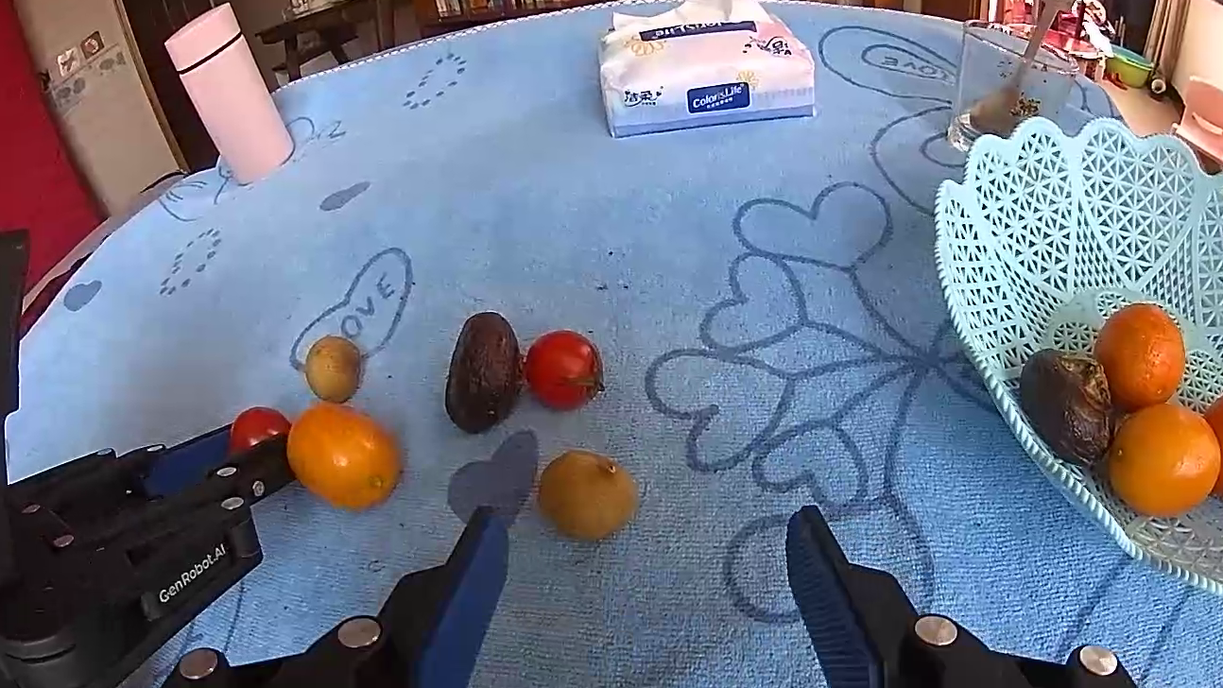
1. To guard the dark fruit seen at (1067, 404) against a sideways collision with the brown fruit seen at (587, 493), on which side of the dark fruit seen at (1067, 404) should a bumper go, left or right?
left
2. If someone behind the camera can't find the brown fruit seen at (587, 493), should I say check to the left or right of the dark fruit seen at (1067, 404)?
left
